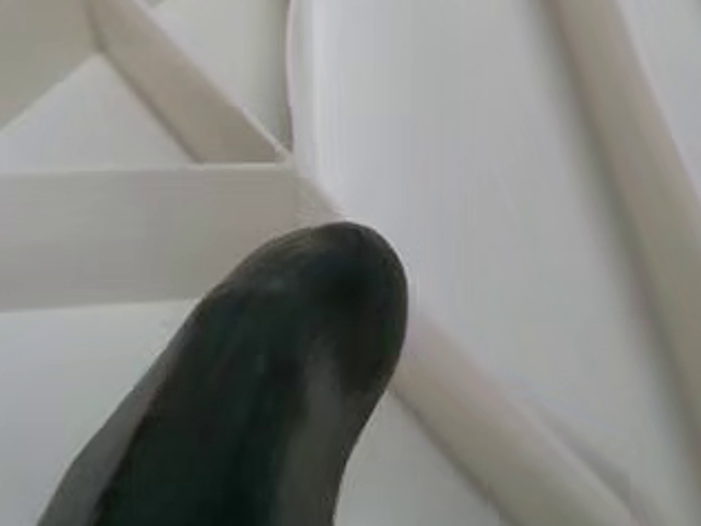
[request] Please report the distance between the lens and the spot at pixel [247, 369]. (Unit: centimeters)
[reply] Around 7.0 centimeters.
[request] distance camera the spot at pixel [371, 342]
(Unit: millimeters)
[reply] Around 89 millimeters.
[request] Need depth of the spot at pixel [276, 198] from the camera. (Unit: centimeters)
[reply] Around 12.9 centimeters.
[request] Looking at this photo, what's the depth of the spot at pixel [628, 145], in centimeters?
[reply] Around 16.0 centimeters.
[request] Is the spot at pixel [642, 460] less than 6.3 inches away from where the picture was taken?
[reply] Yes.
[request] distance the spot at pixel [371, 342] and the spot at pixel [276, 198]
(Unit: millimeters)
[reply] Around 45 millimeters.
